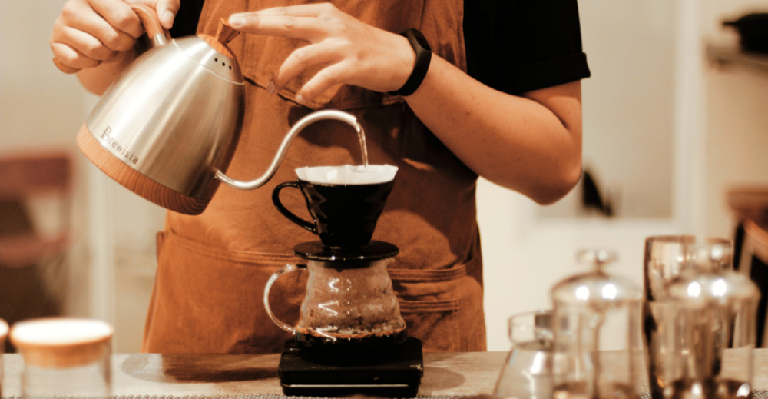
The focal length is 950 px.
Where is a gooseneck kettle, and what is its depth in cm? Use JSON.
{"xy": [178, 120], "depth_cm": 95.4}
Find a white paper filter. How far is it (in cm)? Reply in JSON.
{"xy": [348, 174], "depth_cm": 100.1}
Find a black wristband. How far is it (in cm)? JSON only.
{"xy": [419, 63], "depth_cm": 105.4}
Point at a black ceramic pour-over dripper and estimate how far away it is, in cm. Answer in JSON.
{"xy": [339, 210], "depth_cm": 94.7}
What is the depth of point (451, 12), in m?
1.185
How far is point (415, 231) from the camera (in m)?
1.180
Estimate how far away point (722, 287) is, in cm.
79.6
